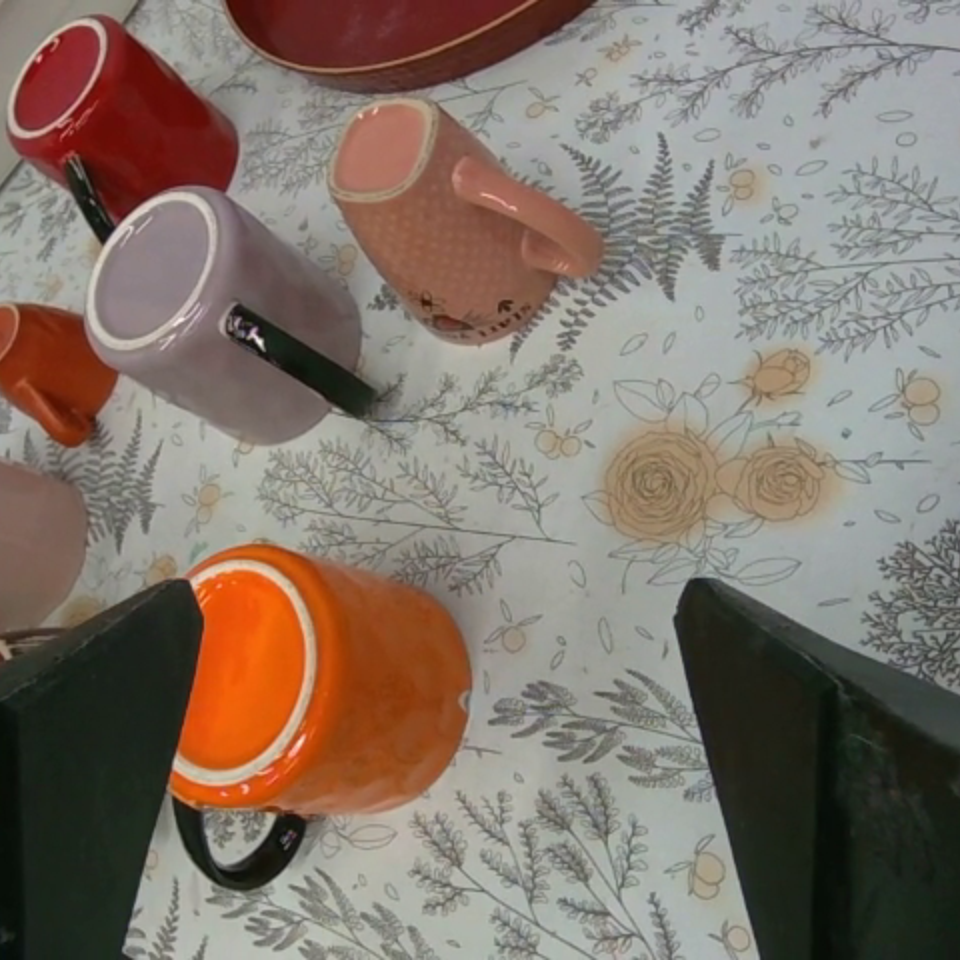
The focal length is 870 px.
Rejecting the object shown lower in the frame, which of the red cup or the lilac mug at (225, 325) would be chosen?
the red cup

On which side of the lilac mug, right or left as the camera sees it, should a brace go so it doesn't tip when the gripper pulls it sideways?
right

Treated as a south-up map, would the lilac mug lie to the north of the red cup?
yes

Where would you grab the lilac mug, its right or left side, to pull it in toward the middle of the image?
right

